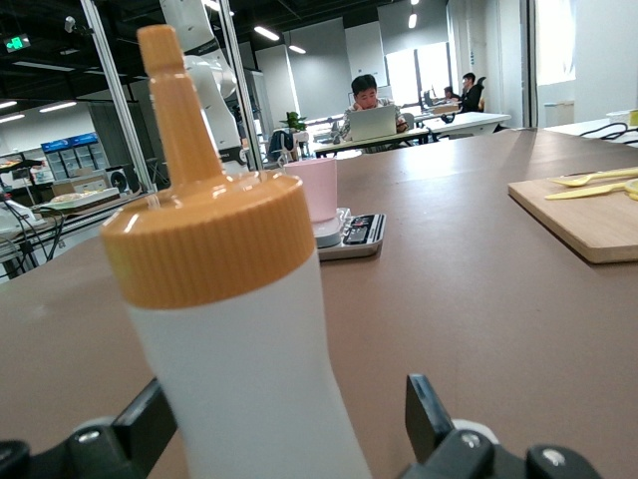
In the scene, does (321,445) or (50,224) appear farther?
(50,224)

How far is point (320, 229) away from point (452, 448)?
16.78 inches

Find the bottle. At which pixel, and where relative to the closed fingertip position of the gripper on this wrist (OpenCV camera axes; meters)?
(240, 340), offset (-0.008, -0.037, -0.074)

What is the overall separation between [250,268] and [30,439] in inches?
11.36

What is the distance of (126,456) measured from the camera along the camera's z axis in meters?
0.11

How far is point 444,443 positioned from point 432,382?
154mm

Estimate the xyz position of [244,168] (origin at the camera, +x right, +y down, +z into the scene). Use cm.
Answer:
(-22.5, -21.4, 113.1)

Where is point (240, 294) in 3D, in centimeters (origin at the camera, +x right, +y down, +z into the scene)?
(-1.8, 1.2, 8.6)

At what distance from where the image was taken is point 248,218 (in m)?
0.08

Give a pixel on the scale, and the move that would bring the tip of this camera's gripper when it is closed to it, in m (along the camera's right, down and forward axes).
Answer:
(349, 233), offset (0.049, -0.071, 0.371)

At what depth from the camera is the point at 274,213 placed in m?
0.09

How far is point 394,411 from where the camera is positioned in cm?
22.9

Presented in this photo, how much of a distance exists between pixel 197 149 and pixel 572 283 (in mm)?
351

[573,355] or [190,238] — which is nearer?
[190,238]

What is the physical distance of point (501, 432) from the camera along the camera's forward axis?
0.20 m

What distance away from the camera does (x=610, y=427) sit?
0.19 meters

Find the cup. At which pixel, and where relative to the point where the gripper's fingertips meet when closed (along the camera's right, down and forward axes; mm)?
(314, 189), offset (1, -131, 367)

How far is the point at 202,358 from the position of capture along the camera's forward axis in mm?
90

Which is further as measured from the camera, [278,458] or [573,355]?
[573,355]

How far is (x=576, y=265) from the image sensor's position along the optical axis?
365 mm
